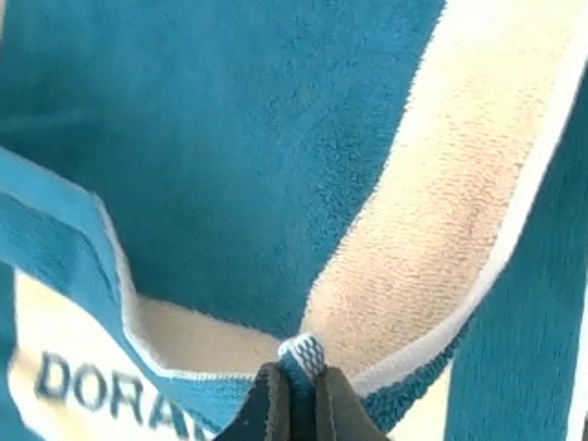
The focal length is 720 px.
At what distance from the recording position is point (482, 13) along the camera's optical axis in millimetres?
254

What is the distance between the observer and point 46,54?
364mm

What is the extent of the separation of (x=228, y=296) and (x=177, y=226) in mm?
40

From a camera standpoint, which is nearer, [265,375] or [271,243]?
[265,375]

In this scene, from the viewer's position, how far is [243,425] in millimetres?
106

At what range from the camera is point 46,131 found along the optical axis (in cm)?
36.1

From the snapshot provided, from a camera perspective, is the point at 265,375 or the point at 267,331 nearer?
the point at 265,375

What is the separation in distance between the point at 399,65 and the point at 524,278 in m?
0.091

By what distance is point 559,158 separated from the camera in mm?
251

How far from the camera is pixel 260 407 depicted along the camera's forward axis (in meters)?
0.116

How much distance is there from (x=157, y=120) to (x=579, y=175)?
0.181 m

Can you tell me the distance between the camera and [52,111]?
0.361 meters

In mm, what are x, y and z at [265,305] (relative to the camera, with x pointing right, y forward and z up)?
(-12, 301, -36)

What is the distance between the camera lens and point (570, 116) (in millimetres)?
247

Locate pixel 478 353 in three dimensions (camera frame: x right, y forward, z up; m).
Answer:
(0.071, 0.272, -0.051)

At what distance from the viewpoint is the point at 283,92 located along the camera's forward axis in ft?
0.971

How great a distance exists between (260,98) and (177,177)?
0.053 meters

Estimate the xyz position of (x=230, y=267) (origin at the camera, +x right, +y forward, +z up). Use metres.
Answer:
(-0.027, 0.309, -0.020)

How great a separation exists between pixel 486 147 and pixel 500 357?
80 mm

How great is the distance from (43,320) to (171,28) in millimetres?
177

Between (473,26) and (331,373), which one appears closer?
(331,373)

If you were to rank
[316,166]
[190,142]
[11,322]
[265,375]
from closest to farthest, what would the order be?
1. [265,375]
2. [316,166]
3. [190,142]
4. [11,322]

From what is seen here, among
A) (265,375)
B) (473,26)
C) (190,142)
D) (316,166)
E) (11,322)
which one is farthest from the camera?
(11,322)
